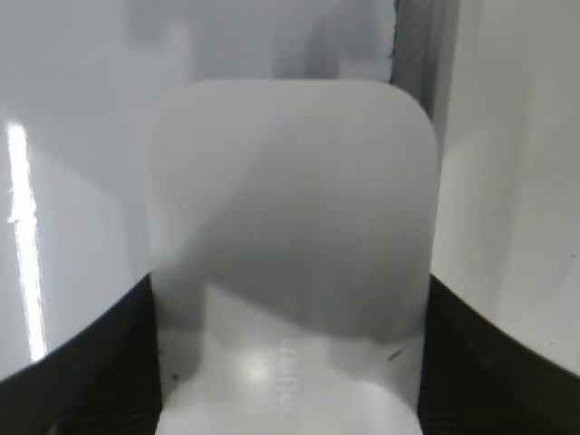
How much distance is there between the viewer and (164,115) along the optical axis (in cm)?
9.1

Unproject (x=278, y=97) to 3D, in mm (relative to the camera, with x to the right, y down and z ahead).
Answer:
(-3, -21, 90)

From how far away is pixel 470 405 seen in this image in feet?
0.260

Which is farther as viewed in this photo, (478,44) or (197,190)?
(478,44)

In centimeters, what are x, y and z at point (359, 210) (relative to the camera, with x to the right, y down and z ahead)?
(1.4, 0.2, 9.4)

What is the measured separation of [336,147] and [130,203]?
3.58 inches

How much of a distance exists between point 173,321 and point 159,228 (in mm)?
21

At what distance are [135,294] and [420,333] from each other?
0.063 metres

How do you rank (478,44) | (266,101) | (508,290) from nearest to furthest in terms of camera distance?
1. (266,101)
2. (478,44)
3. (508,290)

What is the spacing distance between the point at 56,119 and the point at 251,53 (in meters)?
0.068

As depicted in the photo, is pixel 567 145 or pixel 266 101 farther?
pixel 567 145

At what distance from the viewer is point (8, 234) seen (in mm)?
159

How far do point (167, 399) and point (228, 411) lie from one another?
1.5 cm

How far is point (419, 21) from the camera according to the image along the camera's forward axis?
137 mm

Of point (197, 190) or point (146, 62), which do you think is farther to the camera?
point (146, 62)

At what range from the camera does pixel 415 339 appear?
9.9cm

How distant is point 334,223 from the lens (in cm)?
9.4

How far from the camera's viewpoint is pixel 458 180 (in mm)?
153

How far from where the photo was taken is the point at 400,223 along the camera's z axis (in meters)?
0.094

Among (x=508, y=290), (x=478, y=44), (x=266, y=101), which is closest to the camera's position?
(x=266, y=101)

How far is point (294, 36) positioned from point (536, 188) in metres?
0.096

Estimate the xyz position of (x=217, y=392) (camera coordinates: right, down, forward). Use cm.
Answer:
(-1.7, 4.4, 10.2)

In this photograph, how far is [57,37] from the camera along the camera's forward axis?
0.141m
